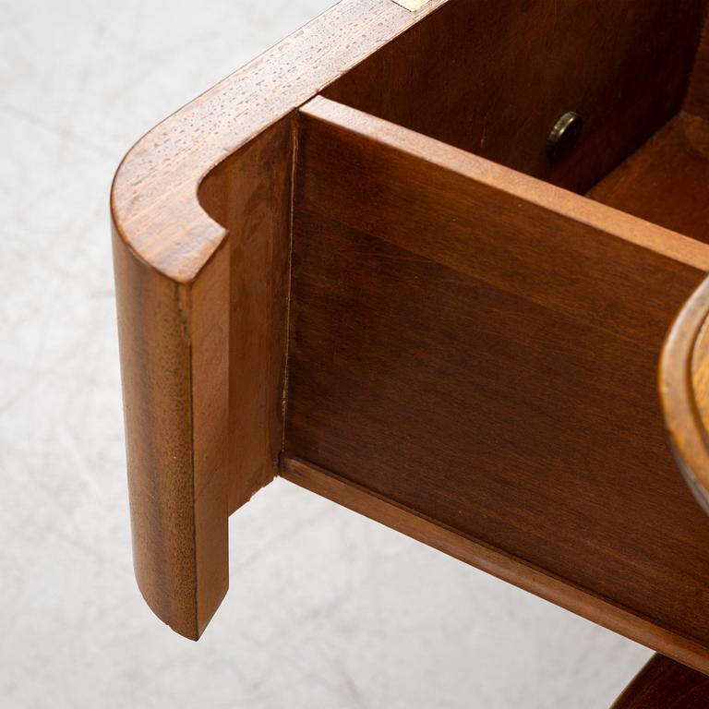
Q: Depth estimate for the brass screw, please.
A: 79.8 centimetres
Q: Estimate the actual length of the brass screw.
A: 1.8 centimetres
